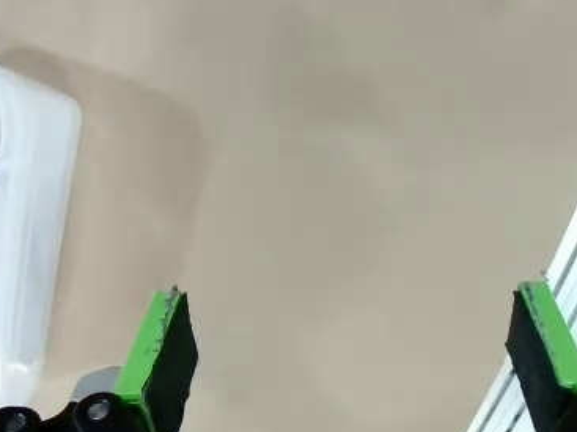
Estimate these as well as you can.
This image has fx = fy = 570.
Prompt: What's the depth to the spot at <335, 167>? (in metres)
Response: The spot at <335, 167> is at a depth of 0.404m.

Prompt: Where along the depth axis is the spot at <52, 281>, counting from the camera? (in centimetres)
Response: In camera coordinates, the spot at <52, 281> has a depth of 46.9cm.

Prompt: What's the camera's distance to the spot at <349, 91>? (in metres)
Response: Measured from the camera, the spot at <349, 91> is 0.390m away.

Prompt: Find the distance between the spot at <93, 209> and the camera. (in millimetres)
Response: The z-distance from the camera to the spot at <93, 209> is 461mm.

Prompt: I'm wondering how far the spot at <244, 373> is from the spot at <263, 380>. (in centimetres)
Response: Measured point to point, the spot at <263, 380> and the spot at <244, 373> are 1.7cm apart.

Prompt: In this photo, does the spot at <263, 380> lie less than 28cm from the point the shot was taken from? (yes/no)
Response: No

